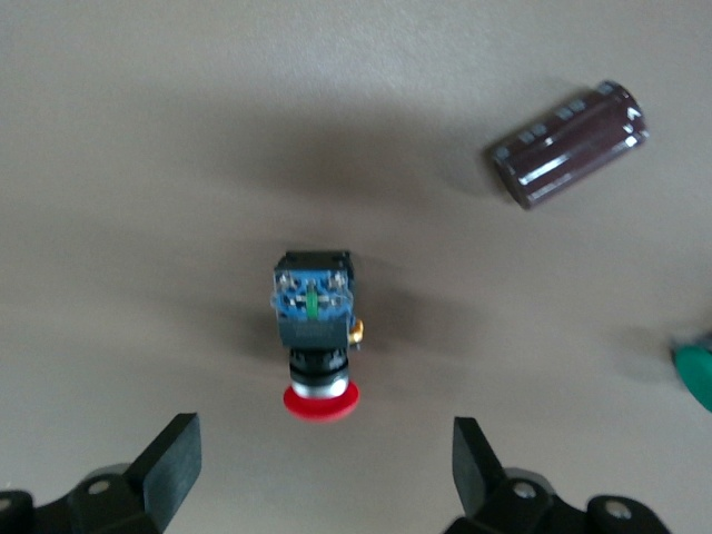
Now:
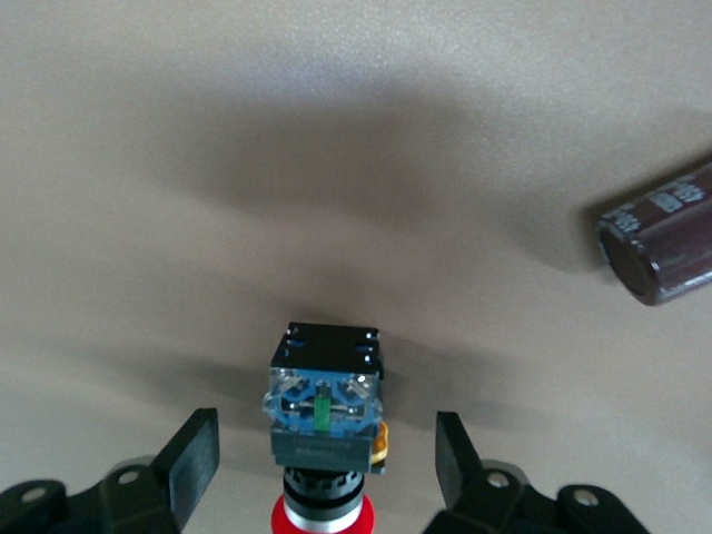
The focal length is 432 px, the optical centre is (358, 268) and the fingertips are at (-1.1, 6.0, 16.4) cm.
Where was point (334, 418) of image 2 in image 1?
[321, 308]
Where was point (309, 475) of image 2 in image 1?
[307, 354]
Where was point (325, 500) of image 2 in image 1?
[319, 371]
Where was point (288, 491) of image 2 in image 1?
[293, 369]
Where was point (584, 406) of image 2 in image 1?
[509, 301]
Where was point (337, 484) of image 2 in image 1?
[327, 360]
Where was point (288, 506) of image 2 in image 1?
[294, 381]
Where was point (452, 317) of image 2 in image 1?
[401, 239]
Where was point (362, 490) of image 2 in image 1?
[347, 368]
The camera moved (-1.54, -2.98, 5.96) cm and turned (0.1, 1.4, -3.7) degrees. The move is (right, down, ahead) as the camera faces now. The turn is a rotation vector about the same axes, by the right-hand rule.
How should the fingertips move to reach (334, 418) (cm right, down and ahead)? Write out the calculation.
Same point in image 1: (321, 308)
Lens distortion: small
Corrected for the turn = (321, 308) rotated by (-0.1, -1.4, 3.7) degrees = (308, 306)
Shift in y = 306 - 418 = -112 px
Pixels from centre = 306 - 268 = 38 px
Depth = (focal length * move down - pixels from centre * move ahead) / shift = (432 * (-2.98) - 38 * 5.96) / (-112) = (-1287.36 - 226.48) / (-112) = -1513.84 / (-112) = 13.5 cm
Right of the camera = (x - centre x) * depth / focal length = (334 - 358) * 13.5 / 432 = -0.8 cm
Down from the camera = (y - centre y) * depth / focal length = (418 - 268) * 13.5 / 432 = 4.7 cm
From the fingertips = (right, down, depth) - fingertips = (-0.8, 4.7, 13.5) - (-1.1, 6.0, 16.4) = (0.3, -1.3, -2.9) cm
Would the fingertips close on that exact spot? maybe
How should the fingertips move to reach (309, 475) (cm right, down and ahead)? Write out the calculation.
Same point in image 1: (307, 354)
Lens distortion: small
Corrected for the turn = (307, 354) rotated by (-0.1, -1.4, 3.7) degrees = (291, 351)
Shift in y = 351 - 475 = -124 px
Pixels from centre = 351 - 268 = 83 px
Depth = (focal length * move down - pixels from centre * move ahead) / shift = (432 * (-2.98) - 83 * 5.96) / (-124) = (-1287.36 - 494.68) / (-124) = -1782.04 / (-124) = 14.4 cm
Right of the camera = (x - centre x) * depth / focal length = (309 - 358) * 14.4 / 432 = -1.6 cm
Down from the camera = (y - centre y) * depth / focal length = (475 - 268) * 14.4 / 432 = 6.9 cm
From the fingertips = (right, down, depth) - fingertips = (-1.6, 6.9, 14.4) - (-1.1, 6.0, 16.4) = (-0.5, 0.9, -2.0) cm
Would the fingertips close on that exact spot? yes
